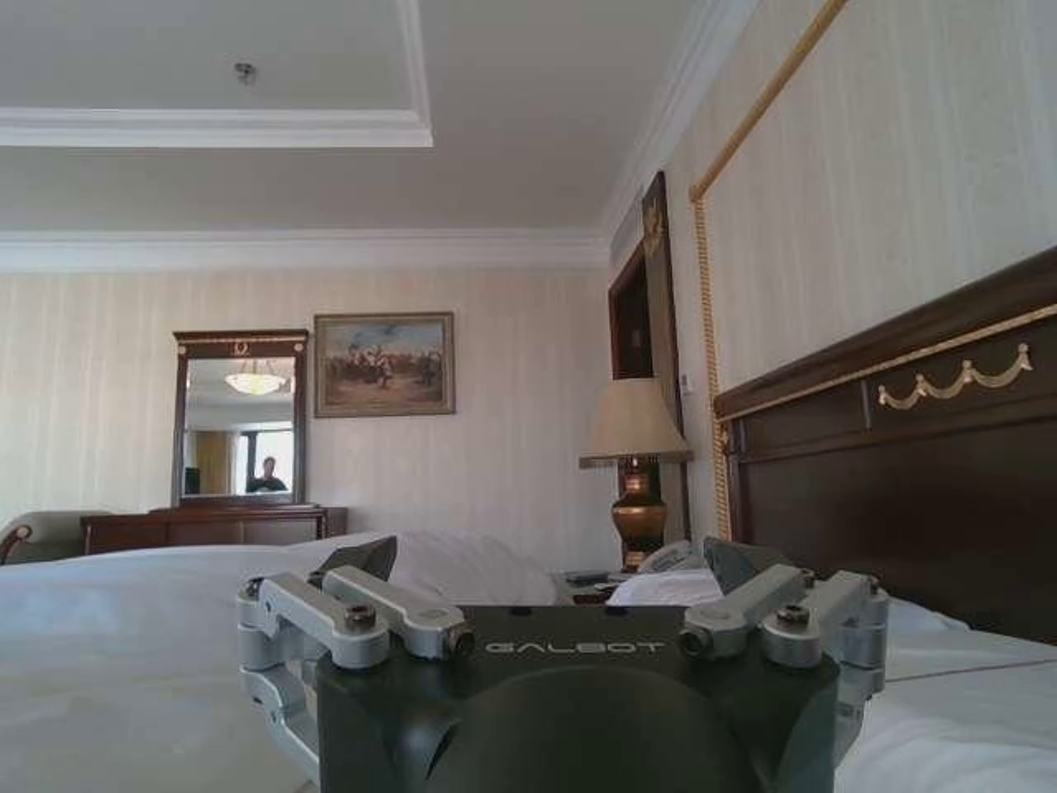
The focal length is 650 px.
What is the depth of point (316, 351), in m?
3.70
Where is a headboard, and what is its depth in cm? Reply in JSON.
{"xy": [894, 455], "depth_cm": 120.5}
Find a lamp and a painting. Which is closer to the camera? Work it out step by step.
Lamp: pixel (633, 430), depth ≈ 232.8 cm
Painting: pixel (383, 364), depth ≈ 371.4 cm
Comparison: 232.8 < 371.4
Closer to the camera: lamp
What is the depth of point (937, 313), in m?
1.06
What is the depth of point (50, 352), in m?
3.60
